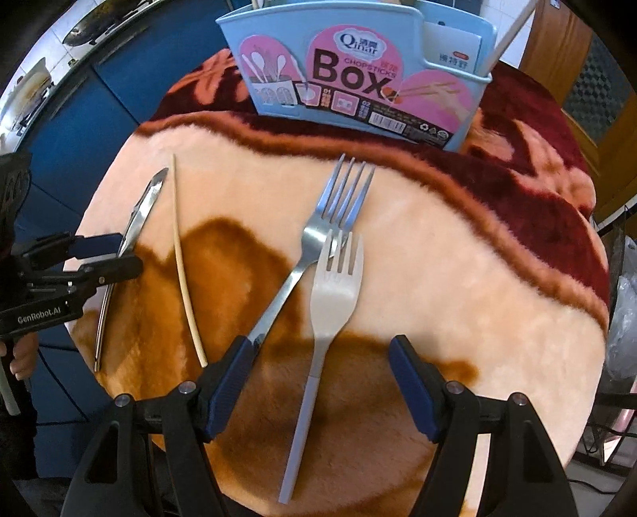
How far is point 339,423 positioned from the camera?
4.41 inches

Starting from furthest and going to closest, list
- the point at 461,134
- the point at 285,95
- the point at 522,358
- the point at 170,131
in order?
the point at 170,131 > the point at 285,95 > the point at 461,134 > the point at 522,358

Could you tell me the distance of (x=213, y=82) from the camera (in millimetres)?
222

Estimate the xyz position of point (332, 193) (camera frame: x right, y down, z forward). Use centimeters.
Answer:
(0.8, -5.1, 14.6)

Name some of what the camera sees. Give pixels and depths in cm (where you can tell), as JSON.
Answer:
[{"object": "wooden door", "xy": [577, 60]}, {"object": "pale plastic fork", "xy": [329, 294], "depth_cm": 13.1}, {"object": "steel fork", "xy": [319, 235], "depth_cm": 14.0}]

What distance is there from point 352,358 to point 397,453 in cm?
6.2

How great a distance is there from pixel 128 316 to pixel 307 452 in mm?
164

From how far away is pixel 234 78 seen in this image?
0.706 ft

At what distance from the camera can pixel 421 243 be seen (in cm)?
13.1

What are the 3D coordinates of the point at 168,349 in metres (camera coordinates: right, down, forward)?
(-0.102, 0.050, 0.137)

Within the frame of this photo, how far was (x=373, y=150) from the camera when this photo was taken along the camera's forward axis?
0.504 ft

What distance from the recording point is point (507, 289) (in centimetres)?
11.6

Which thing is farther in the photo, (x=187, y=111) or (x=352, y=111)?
(x=187, y=111)

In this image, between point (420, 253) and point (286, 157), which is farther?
point (286, 157)

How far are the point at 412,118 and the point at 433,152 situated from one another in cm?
3.0

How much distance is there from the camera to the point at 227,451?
114 mm

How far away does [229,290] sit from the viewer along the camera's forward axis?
14.1 centimetres

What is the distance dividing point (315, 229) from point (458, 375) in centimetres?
11.7
